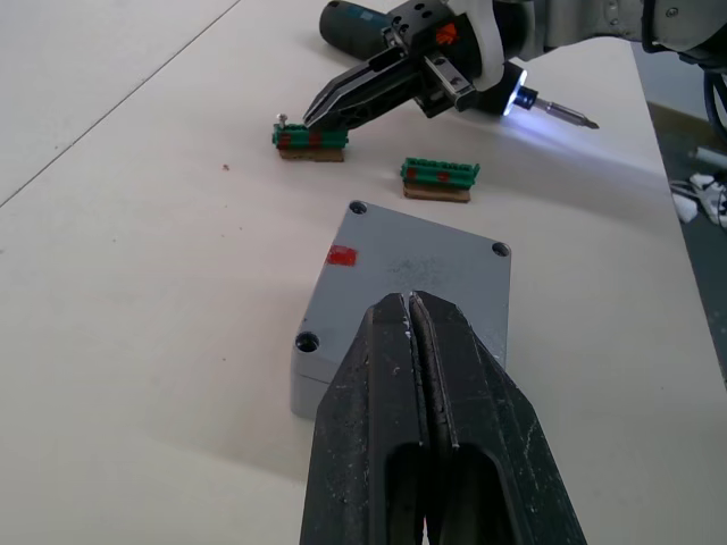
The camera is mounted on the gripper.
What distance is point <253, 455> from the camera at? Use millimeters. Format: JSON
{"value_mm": 153}

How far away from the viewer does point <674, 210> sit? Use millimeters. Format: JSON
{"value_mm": 291}

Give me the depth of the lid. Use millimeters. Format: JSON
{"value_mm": 164}

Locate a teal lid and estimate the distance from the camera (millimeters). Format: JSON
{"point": null, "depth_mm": null}

